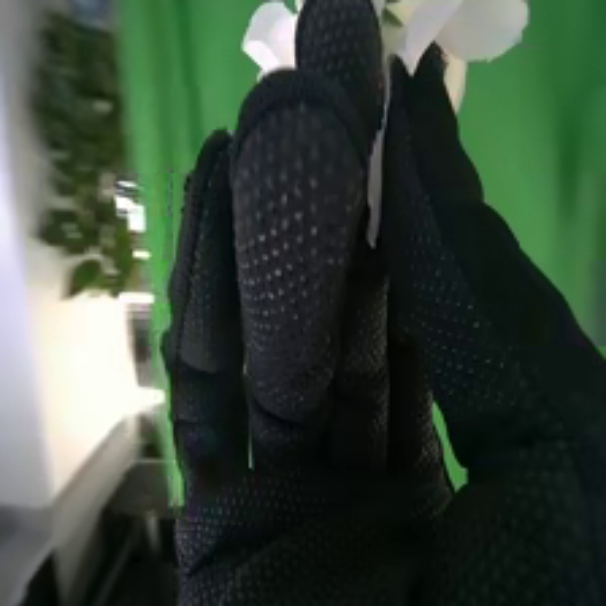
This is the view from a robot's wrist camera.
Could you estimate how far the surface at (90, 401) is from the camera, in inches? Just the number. 113.5
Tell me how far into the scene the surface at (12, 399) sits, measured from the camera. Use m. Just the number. 2.377
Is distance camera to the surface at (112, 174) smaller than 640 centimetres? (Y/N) Y.
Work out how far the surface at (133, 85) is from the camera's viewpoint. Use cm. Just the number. 115.2
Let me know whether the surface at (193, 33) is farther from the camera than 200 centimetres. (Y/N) N.
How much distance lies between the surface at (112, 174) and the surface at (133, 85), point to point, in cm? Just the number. 184.0
